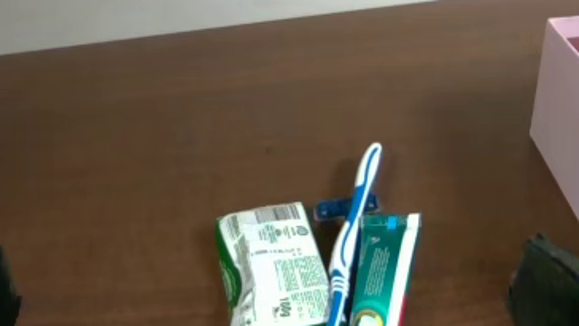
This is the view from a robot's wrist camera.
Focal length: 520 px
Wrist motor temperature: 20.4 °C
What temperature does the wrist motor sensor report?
The wrist motor temperature is 20.4 °C.
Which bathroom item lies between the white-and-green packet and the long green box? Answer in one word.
Toothbrush
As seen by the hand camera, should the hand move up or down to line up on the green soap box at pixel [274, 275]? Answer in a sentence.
It's down.
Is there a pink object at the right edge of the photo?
Yes, there is.
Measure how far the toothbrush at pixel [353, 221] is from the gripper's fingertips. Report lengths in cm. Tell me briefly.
About 21 cm.
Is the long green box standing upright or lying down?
Lying down
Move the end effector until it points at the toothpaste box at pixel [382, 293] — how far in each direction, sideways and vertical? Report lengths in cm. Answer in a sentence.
That's 6 cm right and 13 cm down.
